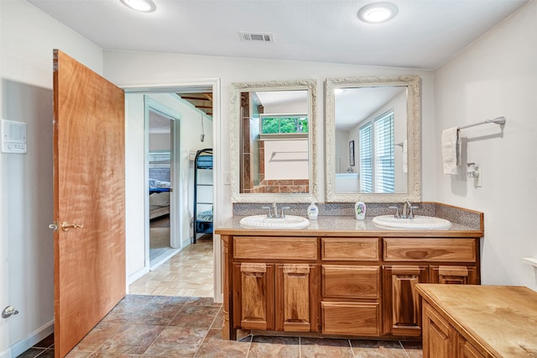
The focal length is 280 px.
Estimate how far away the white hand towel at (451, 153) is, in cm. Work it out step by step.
Edges: (450, 127), (449, 174)
Physical size ≈ 33.3 cm
Size in the image = √((450 - 449)² + (174 - 127)²) = 47 px
Depth = focal length · physical size / size in the image = 280 · 33.3 / 47 = 198.4 cm
